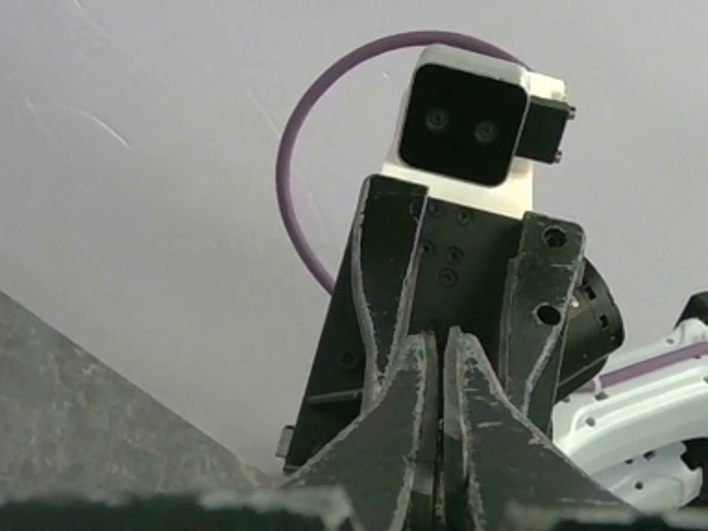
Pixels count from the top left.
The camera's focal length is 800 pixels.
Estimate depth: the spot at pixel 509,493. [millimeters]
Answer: Around 78 mm.
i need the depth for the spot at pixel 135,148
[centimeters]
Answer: Around 76.5 cm.
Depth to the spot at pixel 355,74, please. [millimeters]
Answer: Around 728 mm.
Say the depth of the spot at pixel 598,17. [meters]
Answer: Around 0.694 m.
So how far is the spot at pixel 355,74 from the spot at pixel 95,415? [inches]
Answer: Around 14.6 in.
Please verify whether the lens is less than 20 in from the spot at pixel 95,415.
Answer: No.
